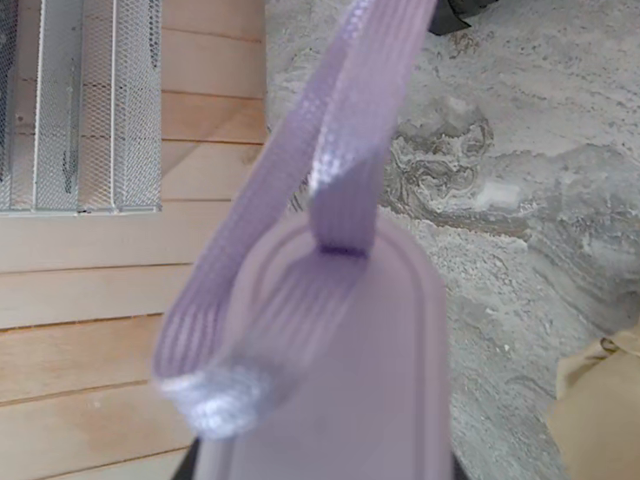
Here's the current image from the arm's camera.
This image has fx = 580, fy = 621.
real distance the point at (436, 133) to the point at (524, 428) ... 0.182 m.
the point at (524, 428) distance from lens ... 0.366 m.
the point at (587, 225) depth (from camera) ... 0.315 m.
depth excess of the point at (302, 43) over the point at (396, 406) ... 0.506 m.
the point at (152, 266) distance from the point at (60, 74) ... 0.219 m.
